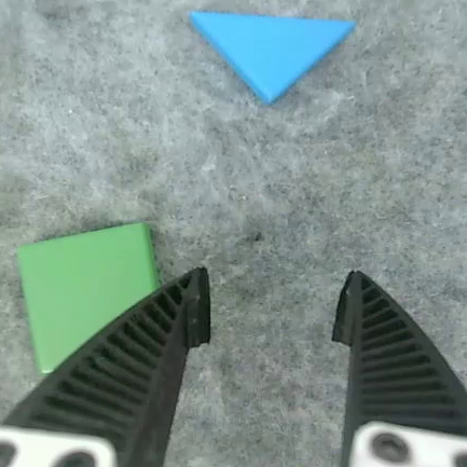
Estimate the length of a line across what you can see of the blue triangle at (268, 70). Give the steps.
Real span ≈ 2.5 cm
Endpoints: (266, 103), (272, 17)
Span in the image = √((272 − 266)² + (103 − 17)²) = 86 px
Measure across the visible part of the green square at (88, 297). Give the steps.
Real span ≈ 3.6 cm
Endpoints: (26, 310), (157, 284)
Span in the image = √((157 − 26)² + (310 − 284)²) = 134 px
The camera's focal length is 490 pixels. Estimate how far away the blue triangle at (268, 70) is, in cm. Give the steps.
Distance from the camera = focal length × real span / span in the image = 490 × 2.5 / 86 = 14.2 cm
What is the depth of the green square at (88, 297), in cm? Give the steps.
Distance from the camera = focal length × real span / span in the image = 490 × 3.6 / 134 = 13.2 cm
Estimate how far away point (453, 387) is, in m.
0.087
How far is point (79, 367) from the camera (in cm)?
9.0
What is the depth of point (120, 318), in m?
0.103
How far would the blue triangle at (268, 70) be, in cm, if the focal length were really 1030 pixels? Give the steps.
Distance from the camera = focal length × real span / span in the image = 1030 × 2.5 / 86 = 29.9 cm
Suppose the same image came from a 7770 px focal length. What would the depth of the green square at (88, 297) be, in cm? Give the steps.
Distance from the camera = focal length × real span / span in the image = 7770 × 3.6 / 134 = 208.7 cm
